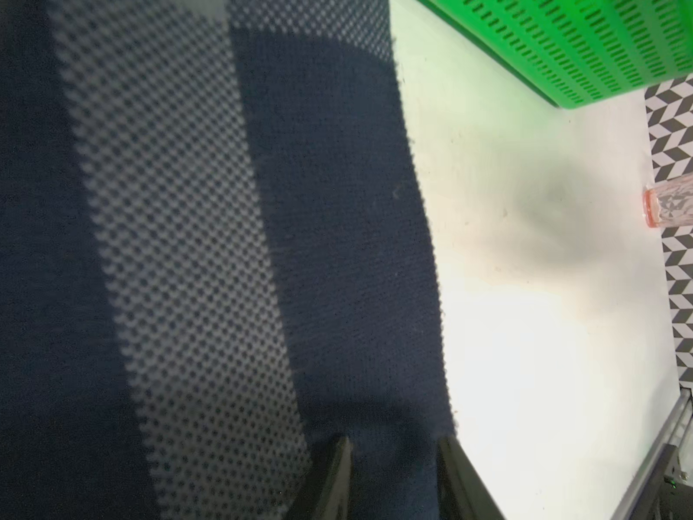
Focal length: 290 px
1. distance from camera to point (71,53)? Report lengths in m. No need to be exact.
Approximately 0.07 metres.
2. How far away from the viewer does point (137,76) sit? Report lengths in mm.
Approximately 71 millimetres.
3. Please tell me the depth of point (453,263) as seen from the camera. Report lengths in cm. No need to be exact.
Approximately 15 centimetres.
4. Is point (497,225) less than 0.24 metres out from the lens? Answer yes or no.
Yes.
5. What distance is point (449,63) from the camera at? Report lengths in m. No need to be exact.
Approximately 0.16 metres.
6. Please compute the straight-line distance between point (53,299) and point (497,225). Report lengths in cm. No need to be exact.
Approximately 19 centimetres.
